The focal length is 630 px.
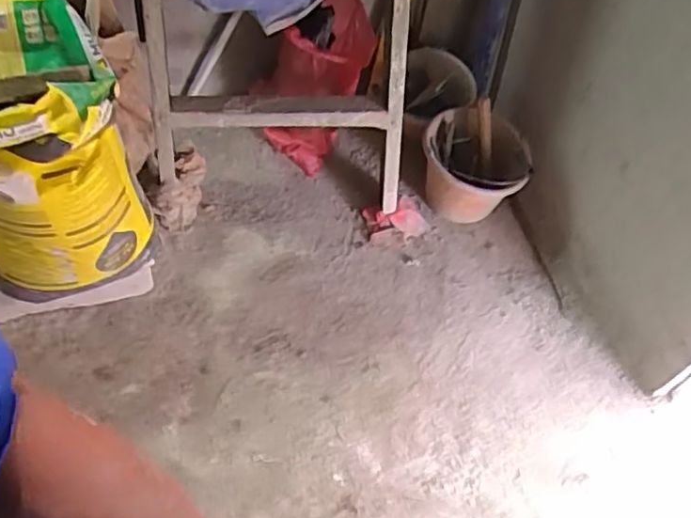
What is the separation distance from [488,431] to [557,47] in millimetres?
945

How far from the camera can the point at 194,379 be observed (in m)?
1.393

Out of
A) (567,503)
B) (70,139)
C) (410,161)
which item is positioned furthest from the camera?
(410,161)

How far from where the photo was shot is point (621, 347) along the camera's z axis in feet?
4.962

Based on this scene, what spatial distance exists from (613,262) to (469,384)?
1.480 feet

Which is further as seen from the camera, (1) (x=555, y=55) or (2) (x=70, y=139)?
(1) (x=555, y=55)

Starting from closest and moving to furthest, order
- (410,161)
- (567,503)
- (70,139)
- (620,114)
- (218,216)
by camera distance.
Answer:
(70,139) < (567,503) < (620,114) < (218,216) < (410,161)

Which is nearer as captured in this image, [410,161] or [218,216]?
[218,216]

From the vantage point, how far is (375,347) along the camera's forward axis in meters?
1.491

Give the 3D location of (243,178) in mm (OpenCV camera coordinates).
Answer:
(-288, -226, 1781)

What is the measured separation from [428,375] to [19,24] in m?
1.075

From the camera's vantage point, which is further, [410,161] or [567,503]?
[410,161]

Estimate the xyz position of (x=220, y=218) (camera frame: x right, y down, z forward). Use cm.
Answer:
(-33.2, -10.5, 166.5)

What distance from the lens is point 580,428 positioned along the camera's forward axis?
4.710 feet

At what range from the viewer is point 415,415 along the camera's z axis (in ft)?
4.600

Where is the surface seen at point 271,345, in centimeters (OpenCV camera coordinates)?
(-17.4, 20.1, 145.8)

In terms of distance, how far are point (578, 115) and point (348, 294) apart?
711 mm

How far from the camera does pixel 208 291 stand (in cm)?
154.9

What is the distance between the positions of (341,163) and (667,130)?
79.8 centimetres

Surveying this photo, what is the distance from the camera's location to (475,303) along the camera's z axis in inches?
62.07

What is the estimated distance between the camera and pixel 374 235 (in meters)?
1.656

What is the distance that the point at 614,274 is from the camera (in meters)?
1.517

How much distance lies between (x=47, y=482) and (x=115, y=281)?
1.125m
